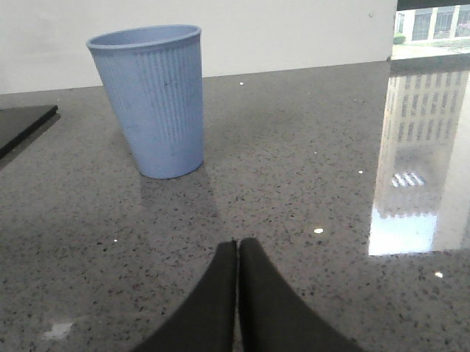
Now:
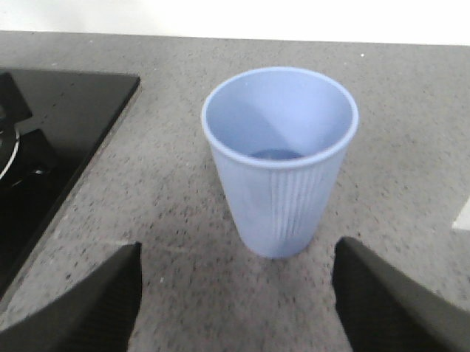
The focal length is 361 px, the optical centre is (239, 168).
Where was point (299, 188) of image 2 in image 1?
[163, 74]
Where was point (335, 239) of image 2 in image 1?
[220, 161]
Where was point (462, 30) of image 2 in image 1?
[314, 54]
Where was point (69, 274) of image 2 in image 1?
out of view
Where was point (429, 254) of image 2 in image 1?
[292, 157]
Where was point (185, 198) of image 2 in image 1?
[93, 161]
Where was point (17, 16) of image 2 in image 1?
out of view
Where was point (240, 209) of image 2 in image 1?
[127, 117]
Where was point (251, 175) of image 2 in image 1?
[123, 64]
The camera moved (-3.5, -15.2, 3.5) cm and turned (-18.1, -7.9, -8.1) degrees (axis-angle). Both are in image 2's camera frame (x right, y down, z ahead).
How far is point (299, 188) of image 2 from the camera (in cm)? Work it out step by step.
Match in image 1: (163, 74)
Lens distortion: small
Corrected for the turn = (163, 74) rotated by (18.1, 7.9, 8.1) degrees = (231, -68)
Parallax in y = -68 - 188 = -256 px
Pixels from centre = -68 - 168 = -236 px
Depth = (focal length × move down - pixels from centre × move ahead) / parallax = (361 × (-15.2) - (-236) × 3.5) / (-256) = (-5487.2 - (-826)) / (-256) = -4661.2 / (-256) = 18.2 cm
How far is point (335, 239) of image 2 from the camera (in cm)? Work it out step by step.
Match in image 1: (220, 161)
Lens distortion: small
Corrected for the turn = (220, 161) rotated by (18.1, 7.9, 8.1) degrees = (280, 43)
Parallax in y = 43 - 239 = -196 px
Pixels from centre = 43 - 168 = -125 px
Depth = (focal length × move down - pixels from centre × move ahead) / parallax = (361 × (-15.2) - (-125) × 3.5) / (-196) = (-5487.2 - (-437.5)) / (-196) = -5049.7 / (-196) = 25.8 cm
